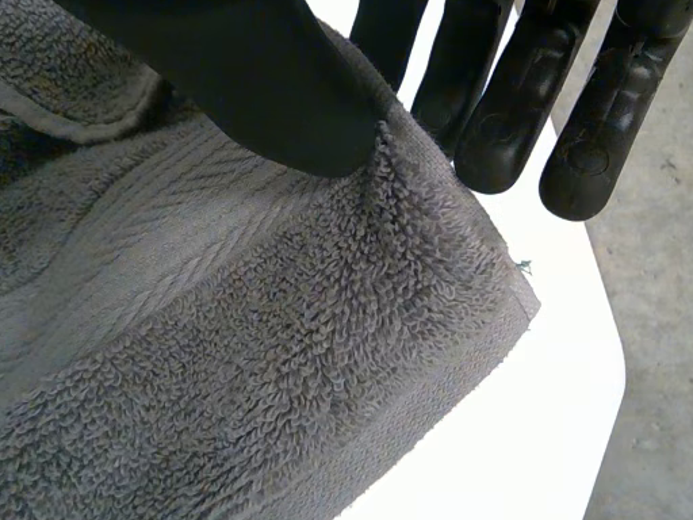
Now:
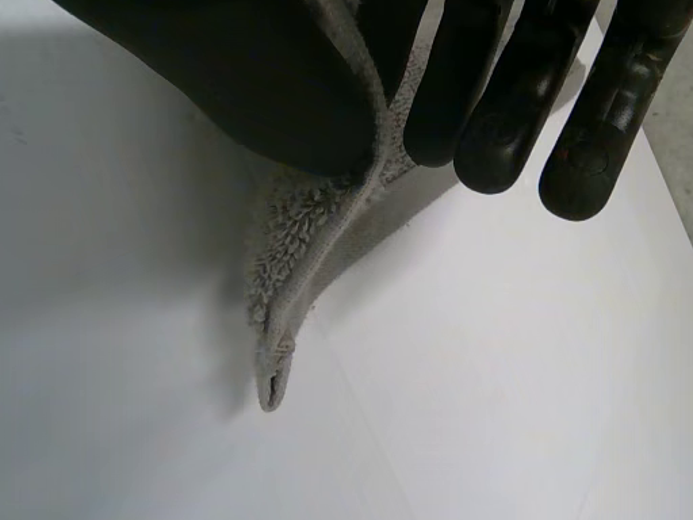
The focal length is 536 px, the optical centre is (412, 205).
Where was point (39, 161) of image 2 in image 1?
out of view
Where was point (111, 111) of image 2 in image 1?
out of view
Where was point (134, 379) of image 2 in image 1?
out of view
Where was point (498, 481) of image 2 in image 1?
out of view
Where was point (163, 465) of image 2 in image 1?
out of view
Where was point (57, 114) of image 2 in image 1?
out of view
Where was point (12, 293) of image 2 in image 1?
out of view
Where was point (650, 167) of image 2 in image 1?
[573, 228]
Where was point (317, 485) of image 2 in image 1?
out of view
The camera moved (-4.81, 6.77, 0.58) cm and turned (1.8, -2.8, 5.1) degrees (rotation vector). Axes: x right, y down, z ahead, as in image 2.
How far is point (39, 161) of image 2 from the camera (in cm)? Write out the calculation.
Same point in image 1: out of view, so can't triangulate
Depth by eye ≈ 12.0 cm
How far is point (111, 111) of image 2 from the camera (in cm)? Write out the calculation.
Same point in image 1: out of view, so can't triangulate
Depth by eye ≈ 13.7 cm
